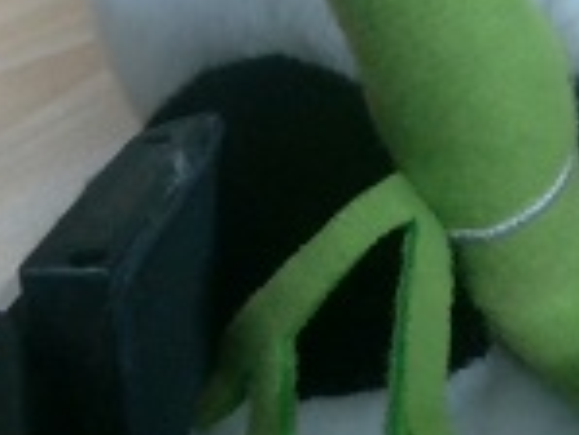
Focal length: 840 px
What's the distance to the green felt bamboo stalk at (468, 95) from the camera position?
7.1 cm
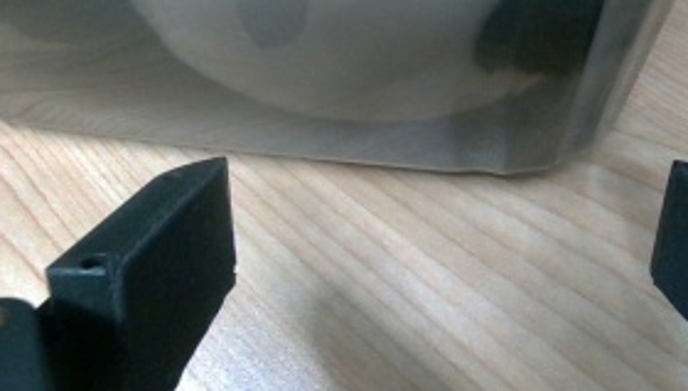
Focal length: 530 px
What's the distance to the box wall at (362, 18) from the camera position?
7.4 cm
